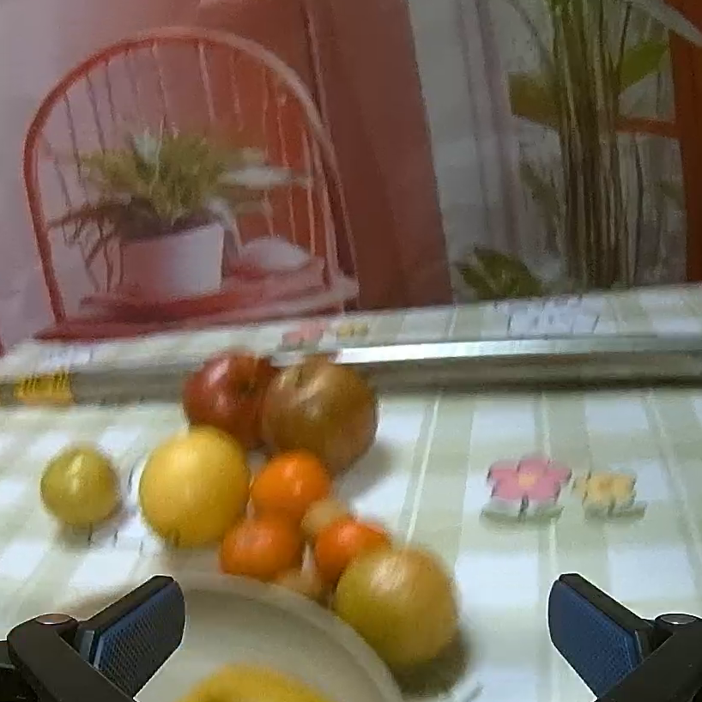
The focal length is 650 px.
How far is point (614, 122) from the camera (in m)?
0.600
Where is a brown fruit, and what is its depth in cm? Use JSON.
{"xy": [317, 403], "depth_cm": 32.6}
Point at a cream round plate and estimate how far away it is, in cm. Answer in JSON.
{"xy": [236, 620], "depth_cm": 24.5}
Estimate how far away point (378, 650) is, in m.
0.220
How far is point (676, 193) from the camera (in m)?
0.626
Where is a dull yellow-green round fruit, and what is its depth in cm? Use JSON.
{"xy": [193, 485], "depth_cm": 29.3}
